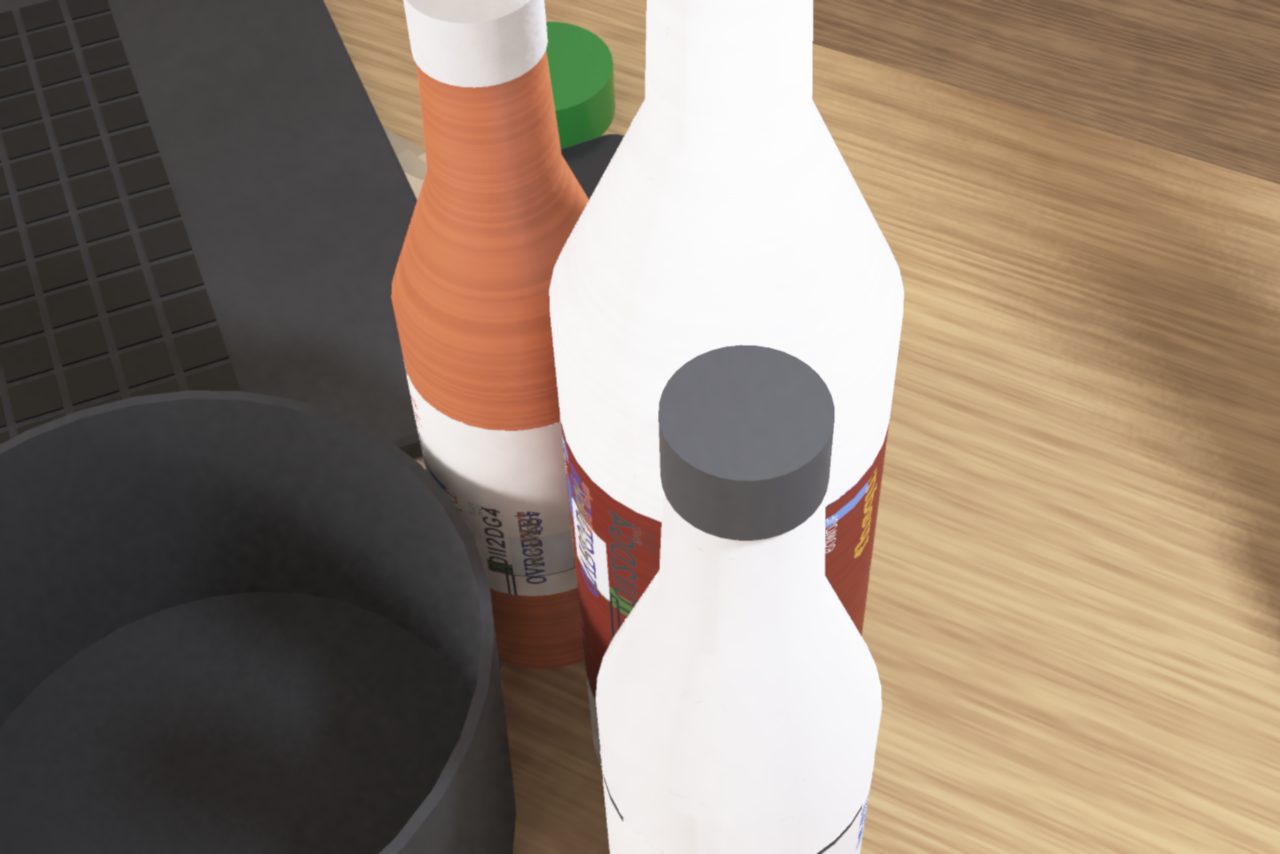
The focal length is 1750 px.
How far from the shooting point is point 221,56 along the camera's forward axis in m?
0.705

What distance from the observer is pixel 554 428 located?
44.7cm

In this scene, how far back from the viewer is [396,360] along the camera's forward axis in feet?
1.966

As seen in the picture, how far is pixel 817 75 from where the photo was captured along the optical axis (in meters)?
0.707

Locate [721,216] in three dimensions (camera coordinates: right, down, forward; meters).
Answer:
(0.015, -0.040, 0.332)

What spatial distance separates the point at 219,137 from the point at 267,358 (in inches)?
4.69

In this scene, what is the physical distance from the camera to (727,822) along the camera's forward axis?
350 millimetres

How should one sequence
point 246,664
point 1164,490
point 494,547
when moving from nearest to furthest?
point 494,547, point 246,664, point 1164,490

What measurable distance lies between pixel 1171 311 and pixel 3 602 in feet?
1.309

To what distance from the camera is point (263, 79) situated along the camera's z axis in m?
0.696

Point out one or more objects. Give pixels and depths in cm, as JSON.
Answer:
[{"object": "bottle", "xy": [740, 632], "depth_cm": 32.2}]

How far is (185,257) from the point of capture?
0.632m

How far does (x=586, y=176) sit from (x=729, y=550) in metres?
0.375

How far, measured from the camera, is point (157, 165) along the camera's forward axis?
0.664 metres

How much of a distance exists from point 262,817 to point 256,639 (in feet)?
0.199

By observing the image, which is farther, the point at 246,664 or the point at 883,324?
the point at 246,664

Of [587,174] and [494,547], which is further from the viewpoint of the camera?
[587,174]

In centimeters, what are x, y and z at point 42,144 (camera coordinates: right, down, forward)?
(-22.9, -10.8, 67.3)
